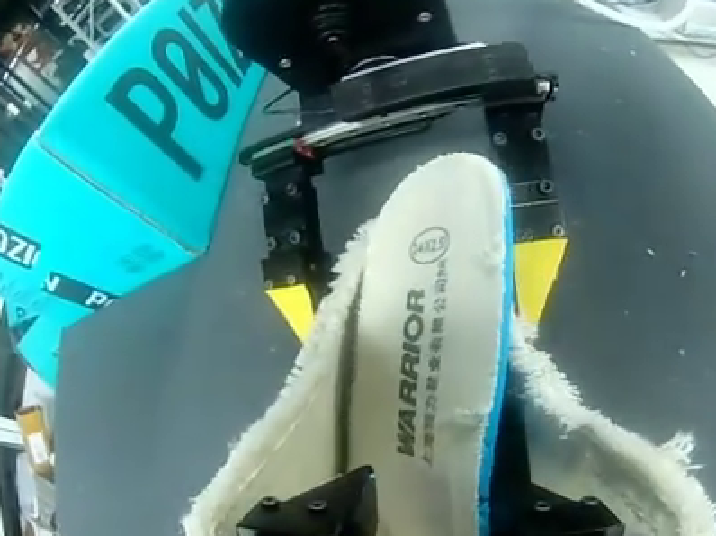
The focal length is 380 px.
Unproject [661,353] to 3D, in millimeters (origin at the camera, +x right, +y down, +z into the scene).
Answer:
(125, 31, 119)

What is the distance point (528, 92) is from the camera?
0.117 m

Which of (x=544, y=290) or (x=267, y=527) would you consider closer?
(x=267, y=527)

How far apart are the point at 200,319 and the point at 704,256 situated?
0.294 meters

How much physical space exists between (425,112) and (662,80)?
0.199 metres

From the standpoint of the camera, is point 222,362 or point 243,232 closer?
point 222,362

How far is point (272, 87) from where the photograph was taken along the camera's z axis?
344 mm

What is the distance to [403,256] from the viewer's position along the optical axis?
12.7 centimetres

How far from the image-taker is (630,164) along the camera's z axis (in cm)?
16.2

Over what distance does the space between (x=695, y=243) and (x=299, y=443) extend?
0.627 feet

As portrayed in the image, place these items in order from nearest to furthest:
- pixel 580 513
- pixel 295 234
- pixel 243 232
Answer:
pixel 580 513 < pixel 295 234 < pixel 243 232

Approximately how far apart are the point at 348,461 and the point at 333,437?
1.2 cm

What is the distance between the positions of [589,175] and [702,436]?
0.140m

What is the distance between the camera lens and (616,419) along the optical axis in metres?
0.116

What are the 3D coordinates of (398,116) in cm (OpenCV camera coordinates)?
(1.3, -6.0, 14.1)

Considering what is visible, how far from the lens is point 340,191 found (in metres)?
0.230

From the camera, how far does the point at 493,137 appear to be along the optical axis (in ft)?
0.411

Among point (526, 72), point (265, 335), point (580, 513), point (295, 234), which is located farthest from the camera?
point (265, 335)

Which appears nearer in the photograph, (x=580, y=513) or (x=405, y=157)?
(x=580, y=513)

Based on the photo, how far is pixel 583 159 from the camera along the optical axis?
0.573 ft

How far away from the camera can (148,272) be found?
271mm

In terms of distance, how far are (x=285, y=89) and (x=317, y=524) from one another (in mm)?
352

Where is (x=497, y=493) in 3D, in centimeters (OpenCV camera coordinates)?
(3.2, 5.3, 7.4)
